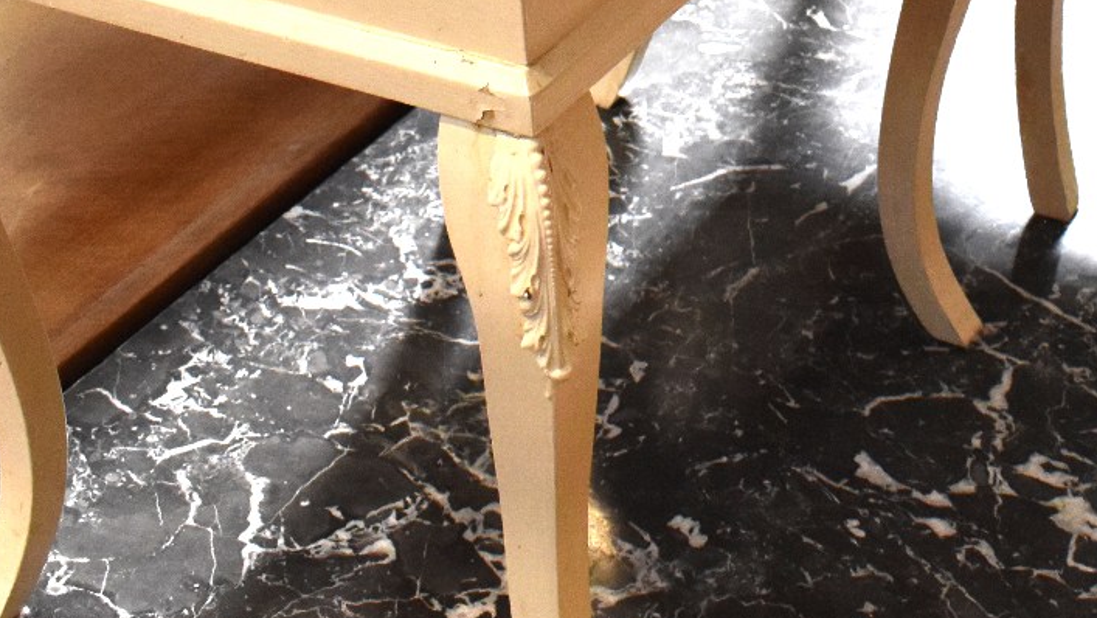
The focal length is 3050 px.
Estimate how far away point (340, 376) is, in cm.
198.7
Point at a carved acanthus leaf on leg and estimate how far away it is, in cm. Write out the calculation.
Pixel: (537, 247)
Endpoints: (517, 138), (557, 381)
Apparent size = √((557 - 517)² + (381 - 138)²) = 246 px
Real size ≈ 11.6 cm
Depth = focal length · real size / apparent size = 3050 · 11.6 / 246 = 143.8 cm
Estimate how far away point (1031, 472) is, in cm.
188.5
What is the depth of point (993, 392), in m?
1.96
